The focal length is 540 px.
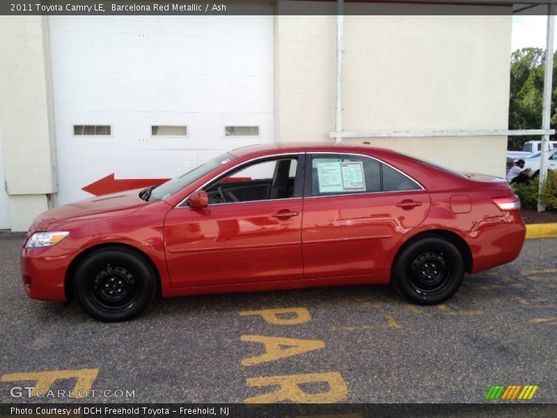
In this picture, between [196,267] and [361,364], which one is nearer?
[361,364]

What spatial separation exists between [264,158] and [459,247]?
2033 mm

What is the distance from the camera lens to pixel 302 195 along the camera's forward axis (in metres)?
4.91

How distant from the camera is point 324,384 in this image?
360 centimetres

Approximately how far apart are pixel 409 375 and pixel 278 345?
1042mm

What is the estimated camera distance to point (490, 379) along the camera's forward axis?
3.68 m

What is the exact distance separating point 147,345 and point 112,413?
968mm

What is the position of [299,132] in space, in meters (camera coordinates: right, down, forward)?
(0.34, -1.24, 8.73)

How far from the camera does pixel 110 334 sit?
4441 mm

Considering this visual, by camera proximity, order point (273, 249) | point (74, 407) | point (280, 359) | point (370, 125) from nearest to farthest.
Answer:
point (74, 407) < point (280, 359) < point (273, 249) < point (370, 125)

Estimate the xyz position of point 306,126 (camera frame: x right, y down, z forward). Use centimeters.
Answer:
(46, -134, 873)

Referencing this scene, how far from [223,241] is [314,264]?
0.84 m

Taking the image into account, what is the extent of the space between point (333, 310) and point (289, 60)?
4.85 meters

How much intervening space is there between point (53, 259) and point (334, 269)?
2420 millimetres

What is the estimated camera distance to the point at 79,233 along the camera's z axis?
14.8 ft

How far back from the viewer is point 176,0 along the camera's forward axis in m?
8.43

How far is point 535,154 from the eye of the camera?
62.0 ft

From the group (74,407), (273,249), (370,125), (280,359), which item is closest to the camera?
(74,407)

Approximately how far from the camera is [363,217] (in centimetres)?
487

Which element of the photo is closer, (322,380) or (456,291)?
(322,380)

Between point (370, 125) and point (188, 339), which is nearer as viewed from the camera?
point (188, 339)

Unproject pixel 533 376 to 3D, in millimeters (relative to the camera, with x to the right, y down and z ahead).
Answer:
(1768, 1160, 3734)

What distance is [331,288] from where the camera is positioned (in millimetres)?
5656
